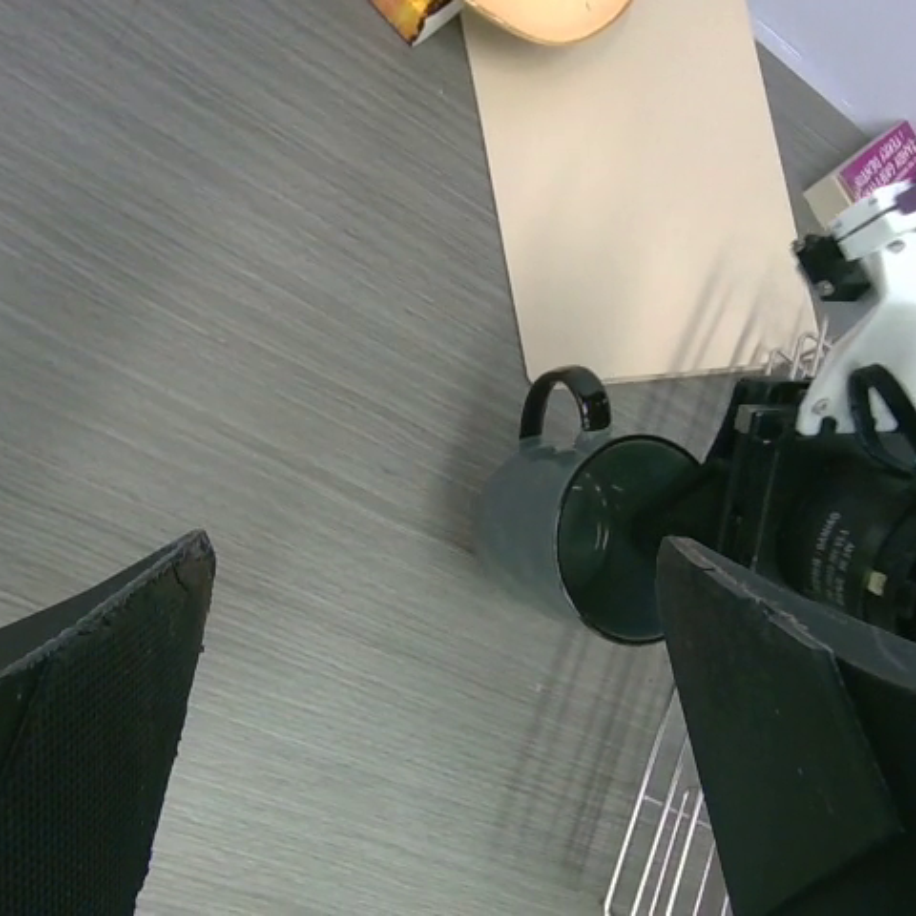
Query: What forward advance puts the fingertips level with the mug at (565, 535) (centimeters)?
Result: 10
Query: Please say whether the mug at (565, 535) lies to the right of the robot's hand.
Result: yes
